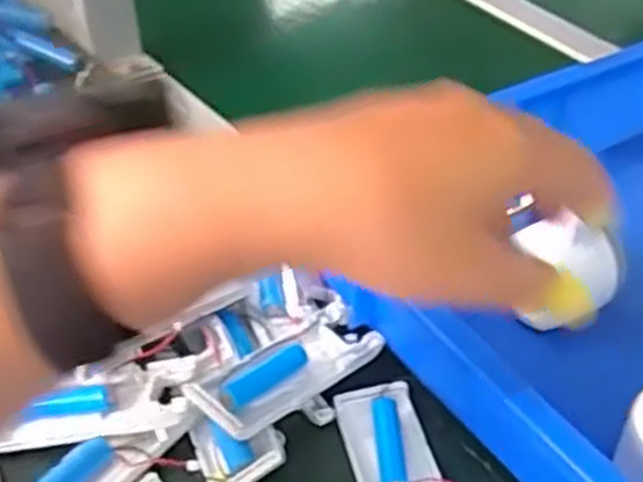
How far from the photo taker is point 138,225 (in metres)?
0.253

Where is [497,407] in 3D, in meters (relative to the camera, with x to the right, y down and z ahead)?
(0.092, 0.088, 0.443)

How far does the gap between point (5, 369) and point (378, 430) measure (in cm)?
21.9

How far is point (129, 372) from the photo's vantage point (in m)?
0.455

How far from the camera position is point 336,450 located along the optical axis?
0.441m

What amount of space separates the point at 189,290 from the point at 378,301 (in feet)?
0.689

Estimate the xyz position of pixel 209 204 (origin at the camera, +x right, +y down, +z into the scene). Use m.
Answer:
(-0.031, -0.010, 0.256)

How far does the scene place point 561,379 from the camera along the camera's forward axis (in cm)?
45.9

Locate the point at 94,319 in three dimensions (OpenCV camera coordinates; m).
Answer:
(-0.066, 0.023, 0.265)

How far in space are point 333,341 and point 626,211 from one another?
0.231m

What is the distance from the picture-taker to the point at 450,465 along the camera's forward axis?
42.8 cm

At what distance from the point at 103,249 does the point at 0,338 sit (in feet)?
0.131

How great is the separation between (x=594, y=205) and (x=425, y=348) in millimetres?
164

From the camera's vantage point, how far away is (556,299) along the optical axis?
304 mm

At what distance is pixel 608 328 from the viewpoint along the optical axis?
48.7 centimetres

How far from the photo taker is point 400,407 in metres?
0.451

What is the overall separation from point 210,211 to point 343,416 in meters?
0.220

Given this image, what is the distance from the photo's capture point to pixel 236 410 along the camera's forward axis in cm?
42.2
